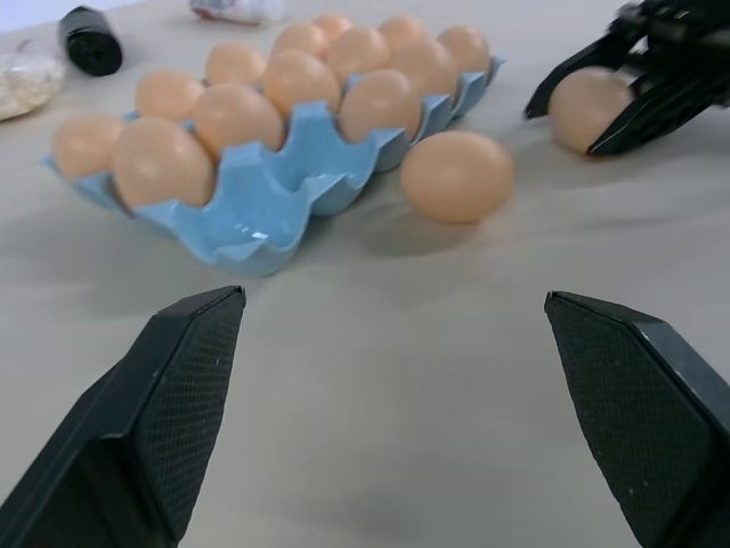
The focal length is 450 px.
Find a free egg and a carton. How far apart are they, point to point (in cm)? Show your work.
Free egg: at (455, 176), depth: about 18.6 cm
Carton: at (269, 217), depth: about 19.3 cm
Offset across the image: about 8.0 cm
Depth offset = 19.3 - 18.6 = 0.7 cm
Total distance = sqrt(offset across the image^2 + depth offset^2) = sqrt(8.0^2 + 0.7^2) = 8.0 cm
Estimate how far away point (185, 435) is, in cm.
6.8
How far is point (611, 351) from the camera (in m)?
0.076
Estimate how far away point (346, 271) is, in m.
0.198
